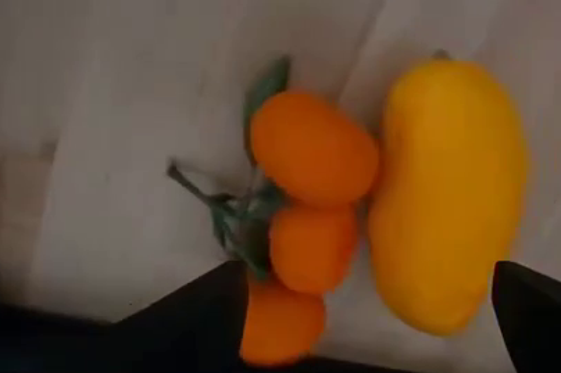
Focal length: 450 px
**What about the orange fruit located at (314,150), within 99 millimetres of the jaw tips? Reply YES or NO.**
YES.

